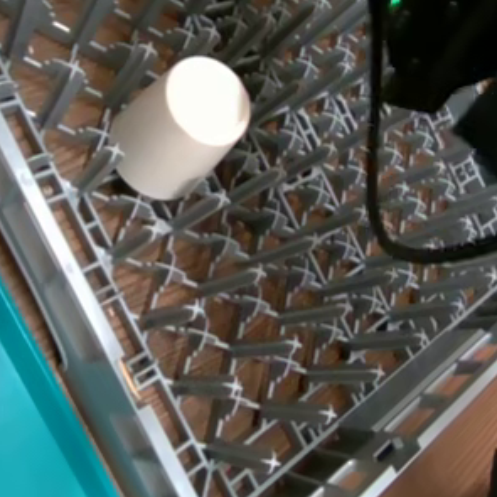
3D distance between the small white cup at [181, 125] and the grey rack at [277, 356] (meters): 0.18
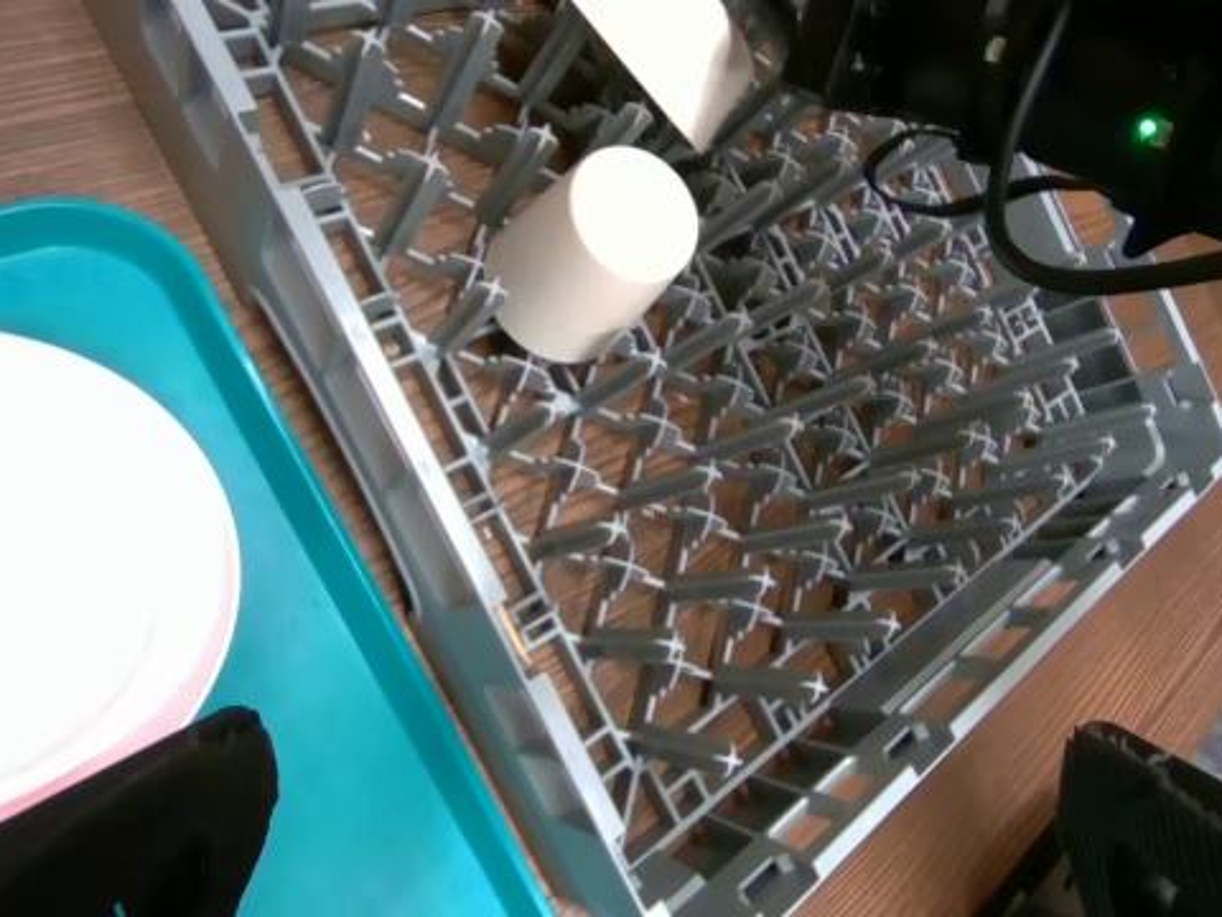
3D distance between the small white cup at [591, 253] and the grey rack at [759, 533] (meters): 0.19
